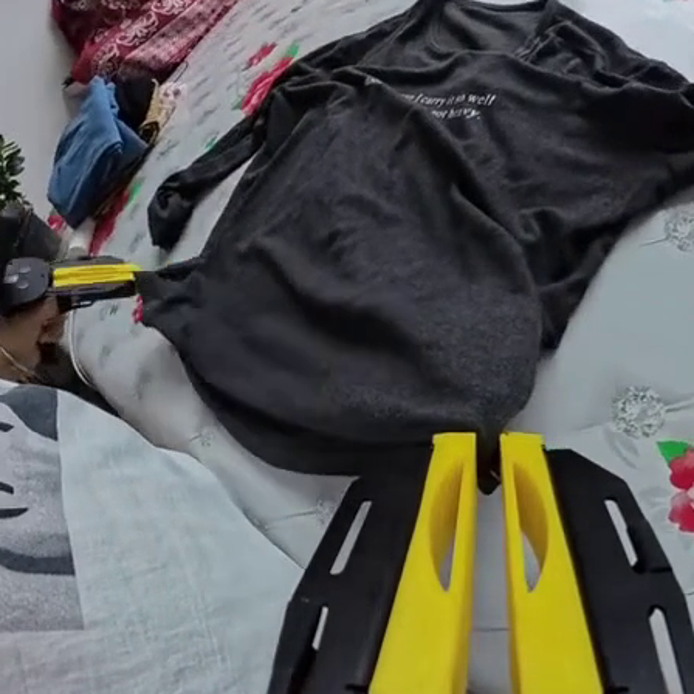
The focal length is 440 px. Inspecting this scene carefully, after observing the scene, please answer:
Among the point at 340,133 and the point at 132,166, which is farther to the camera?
the point at 132,166

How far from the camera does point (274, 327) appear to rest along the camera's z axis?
0.375 metres

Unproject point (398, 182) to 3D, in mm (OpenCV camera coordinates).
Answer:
(38, -141, 366)

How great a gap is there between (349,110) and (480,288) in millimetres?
294

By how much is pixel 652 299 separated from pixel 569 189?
0.331 feet

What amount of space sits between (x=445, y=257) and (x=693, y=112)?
201 mm

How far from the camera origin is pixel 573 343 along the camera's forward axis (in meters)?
0.240

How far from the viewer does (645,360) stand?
210 millimetres

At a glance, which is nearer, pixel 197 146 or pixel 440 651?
pixel 440 651

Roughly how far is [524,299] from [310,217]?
0.223m

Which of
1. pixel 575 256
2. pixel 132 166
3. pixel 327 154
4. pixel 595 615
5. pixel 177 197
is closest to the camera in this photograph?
pixel 595 615

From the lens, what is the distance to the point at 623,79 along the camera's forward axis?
0.263 metres

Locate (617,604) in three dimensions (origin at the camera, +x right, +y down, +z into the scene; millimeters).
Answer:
(44, 42, 53)

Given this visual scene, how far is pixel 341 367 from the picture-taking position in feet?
1.030

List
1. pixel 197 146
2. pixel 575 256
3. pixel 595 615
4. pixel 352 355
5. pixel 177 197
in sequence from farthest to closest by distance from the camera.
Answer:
pixel 197 146 → pixel 177 197 → pixel 352 355 → pixel 575 256 → pixel 595 615

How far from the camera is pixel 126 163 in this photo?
885mm

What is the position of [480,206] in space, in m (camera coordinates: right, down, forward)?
(0.090, -0.103, 0.299)

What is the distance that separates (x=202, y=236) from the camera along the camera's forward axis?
57.9 cm

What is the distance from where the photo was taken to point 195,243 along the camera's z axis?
1.916 feet

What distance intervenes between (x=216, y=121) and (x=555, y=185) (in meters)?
0.647

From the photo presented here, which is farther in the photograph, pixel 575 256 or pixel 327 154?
pixel 327 154

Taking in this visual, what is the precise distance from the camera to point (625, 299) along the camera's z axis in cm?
22.9
